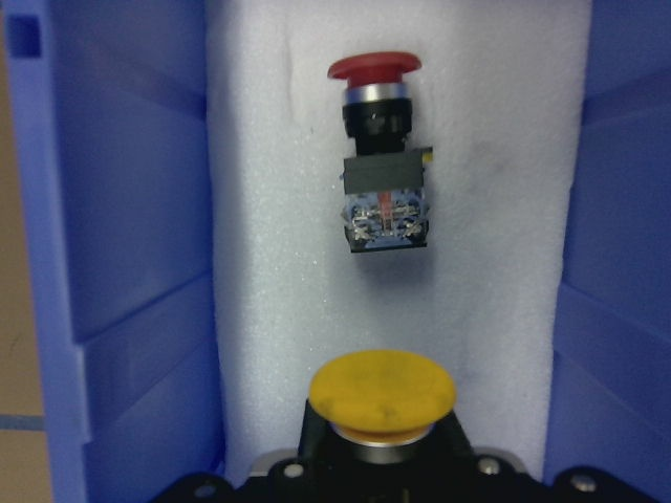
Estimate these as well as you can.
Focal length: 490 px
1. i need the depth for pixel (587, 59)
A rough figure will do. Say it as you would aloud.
Twenty-two centimetres
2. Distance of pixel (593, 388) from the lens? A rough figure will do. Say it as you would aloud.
Twenty centimetres
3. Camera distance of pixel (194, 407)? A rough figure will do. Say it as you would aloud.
Twenty-two centimetres
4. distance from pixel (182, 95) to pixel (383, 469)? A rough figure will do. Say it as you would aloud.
Seventeen centimetres
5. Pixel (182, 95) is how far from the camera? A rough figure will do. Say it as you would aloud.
Twenty-one centimetres
